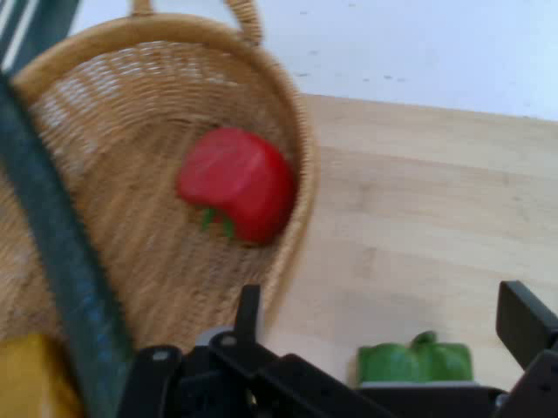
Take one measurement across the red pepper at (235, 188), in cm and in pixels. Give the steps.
Physical size ≈ 6.5 cm
Edge pixels: (214, 220), (268, 143)
Apparent size = sqrt((268 - 214)^2 + (220 - 143)^2) = 94 px
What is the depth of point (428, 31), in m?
0.422
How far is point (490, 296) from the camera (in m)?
0.338
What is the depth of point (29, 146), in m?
0.364
